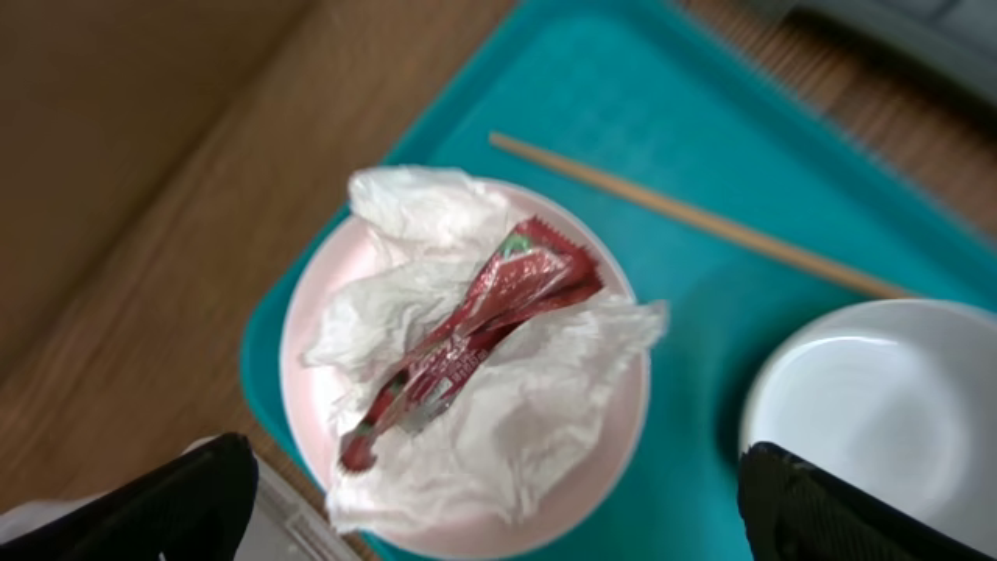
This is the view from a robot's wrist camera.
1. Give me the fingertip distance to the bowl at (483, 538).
approx. 179 mm
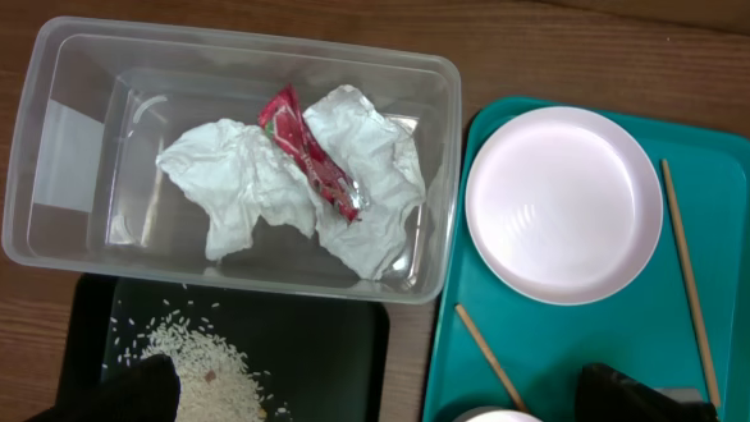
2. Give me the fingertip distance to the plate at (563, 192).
approx. 370 mm
